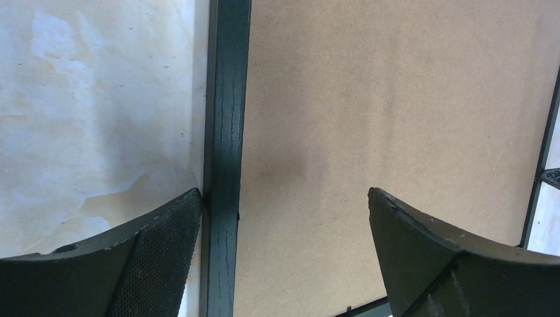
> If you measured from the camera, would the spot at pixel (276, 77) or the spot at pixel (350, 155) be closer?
Going with the spot at pixel (276, 77).
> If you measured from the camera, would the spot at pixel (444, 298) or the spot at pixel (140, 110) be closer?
Going with the spot at pixel (444, 298).
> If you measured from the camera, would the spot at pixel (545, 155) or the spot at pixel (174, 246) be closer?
Going with the spot at pixel (174, 246).
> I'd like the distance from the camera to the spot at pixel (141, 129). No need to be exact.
Estimated at 13 cm.
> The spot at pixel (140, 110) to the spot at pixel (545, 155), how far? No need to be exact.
Around 48 cm, point to point.
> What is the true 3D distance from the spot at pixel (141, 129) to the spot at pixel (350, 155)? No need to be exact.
Roughly 13 cm in a straight line.
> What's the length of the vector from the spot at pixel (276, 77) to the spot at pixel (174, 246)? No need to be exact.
Estimated: 10 cm.
